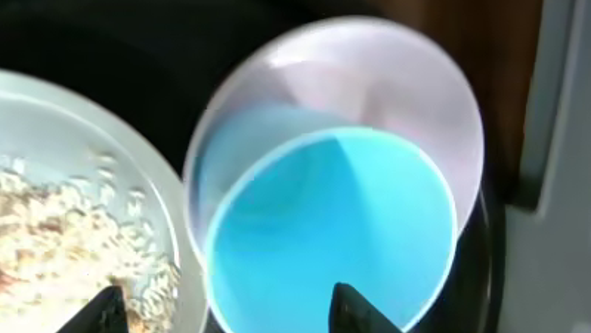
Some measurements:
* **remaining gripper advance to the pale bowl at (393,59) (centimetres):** 10
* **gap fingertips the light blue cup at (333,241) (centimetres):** 10
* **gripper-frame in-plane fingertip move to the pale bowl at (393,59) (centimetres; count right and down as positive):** (6, -2)
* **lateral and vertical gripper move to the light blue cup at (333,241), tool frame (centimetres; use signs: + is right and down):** (4, 5)
